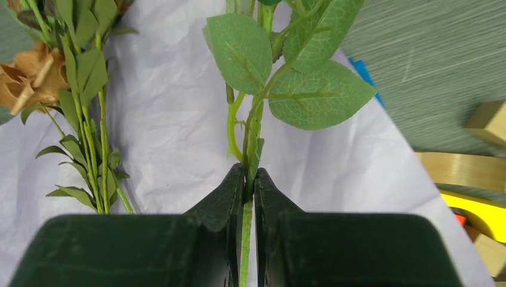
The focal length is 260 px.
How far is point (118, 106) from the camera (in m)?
0.24
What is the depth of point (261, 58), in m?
0.11
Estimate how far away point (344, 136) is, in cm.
18.9
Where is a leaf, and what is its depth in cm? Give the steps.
Pixel: (239, 39)
Edges: (214, 59), (270, 48)
Size in the image = √((270 − 214)² + (59 − 48)²) = 57 px
Real size ≈ 2.5 cm
Depth = focal length × real size ÷ size in the image = 260 × 2.5 ÷ 57 = 11.4 cm
